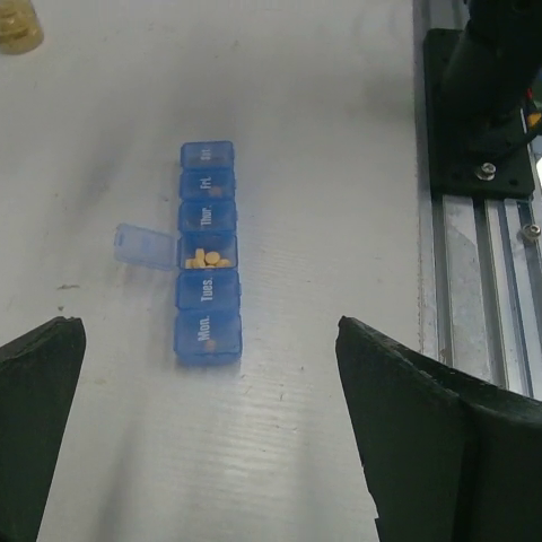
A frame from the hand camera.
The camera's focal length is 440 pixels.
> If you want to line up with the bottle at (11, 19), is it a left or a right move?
left
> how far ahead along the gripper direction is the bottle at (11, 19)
36.9 centimetres
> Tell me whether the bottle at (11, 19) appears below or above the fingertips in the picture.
above
